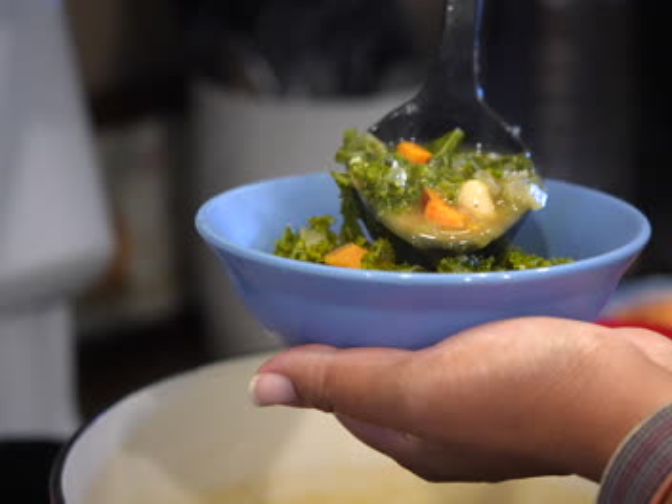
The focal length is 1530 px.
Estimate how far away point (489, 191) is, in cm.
55.3
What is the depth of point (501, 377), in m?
0.50
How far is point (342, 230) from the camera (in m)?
0.57
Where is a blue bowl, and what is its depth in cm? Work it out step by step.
Pixel: (415, 293)
Edges: (224, 266), (636, 254)
Size in pixels = sqrt((636 - 224)^2 + (266 - 254)^2) = 412 px
Real size: about 13.8 cm
Depth = focal length * real size / size in pixels = 1530 * 13.8 / 412 = 51.2 cm
